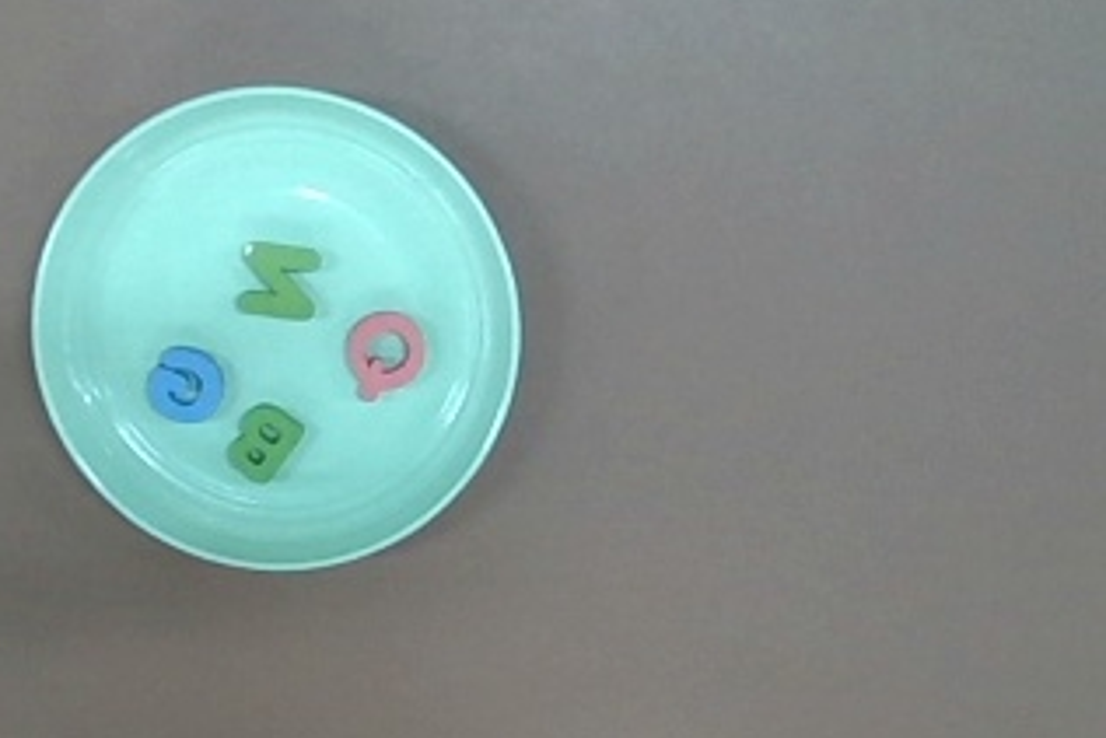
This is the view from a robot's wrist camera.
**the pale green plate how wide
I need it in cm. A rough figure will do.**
20

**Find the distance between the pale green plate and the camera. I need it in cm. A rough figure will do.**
58

